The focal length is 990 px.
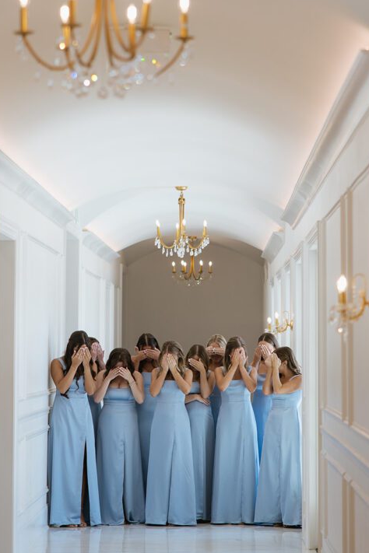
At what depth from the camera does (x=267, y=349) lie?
10.1 metres

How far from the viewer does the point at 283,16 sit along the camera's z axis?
4.99 metres

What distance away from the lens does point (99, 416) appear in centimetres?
1015

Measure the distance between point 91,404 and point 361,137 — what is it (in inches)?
227

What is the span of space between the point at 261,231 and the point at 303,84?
27.7ft

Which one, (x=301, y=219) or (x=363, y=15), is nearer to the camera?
(x=363, y=15)

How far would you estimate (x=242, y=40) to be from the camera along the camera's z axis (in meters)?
5.56

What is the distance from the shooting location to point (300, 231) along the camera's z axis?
939 centimetres

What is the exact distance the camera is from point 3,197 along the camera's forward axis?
7.41m

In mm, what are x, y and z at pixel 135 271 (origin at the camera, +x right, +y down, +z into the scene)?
(-990, -109, 19738)

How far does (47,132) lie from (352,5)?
11.7 feet

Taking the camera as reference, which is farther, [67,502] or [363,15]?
[67,502]

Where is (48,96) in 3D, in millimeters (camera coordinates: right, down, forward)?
(-897, -1192, 6481)

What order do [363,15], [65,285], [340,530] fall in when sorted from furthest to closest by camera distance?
[65,285]
[340,530]
[363,15]

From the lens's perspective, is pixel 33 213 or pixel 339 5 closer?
pixel 339 5

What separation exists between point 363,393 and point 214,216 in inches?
384

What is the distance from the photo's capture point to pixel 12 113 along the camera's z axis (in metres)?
6.56

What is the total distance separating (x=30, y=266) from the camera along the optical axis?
28.0 feet

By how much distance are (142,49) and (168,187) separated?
5.84m

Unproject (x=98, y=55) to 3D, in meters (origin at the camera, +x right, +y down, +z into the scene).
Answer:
(-0.51, -1.30, 5.78)

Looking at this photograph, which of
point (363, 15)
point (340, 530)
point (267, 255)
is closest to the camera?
point (363, 15)

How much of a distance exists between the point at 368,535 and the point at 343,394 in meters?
1.12

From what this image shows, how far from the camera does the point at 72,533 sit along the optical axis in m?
9.18
